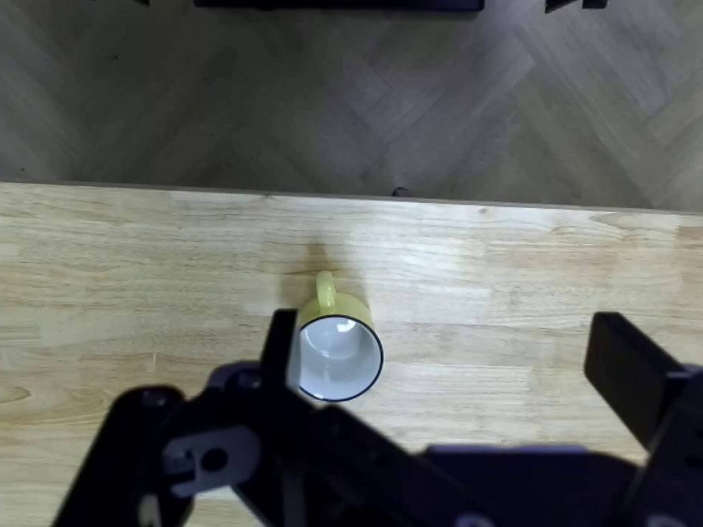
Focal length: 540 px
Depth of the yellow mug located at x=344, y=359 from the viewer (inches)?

The depth of the yellow mug located at x=344, y=359 is 24.1 inches.

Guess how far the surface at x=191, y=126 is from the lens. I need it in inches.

The surface at x=191, y=126 appears at a camera distance of 48.3 inches.

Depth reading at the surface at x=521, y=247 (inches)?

The camera is separated from the surface at x=521, y=247 by 23.3 inches.

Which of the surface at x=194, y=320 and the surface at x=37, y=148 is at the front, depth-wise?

Measured from the camera, the closer of the surface at x=194, y=320 and the surface at x=37, y=148 is the surface at x=194, y=320.

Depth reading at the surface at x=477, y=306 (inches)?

The surface at x=477, y=306 sits 24.1 inches from the camera.

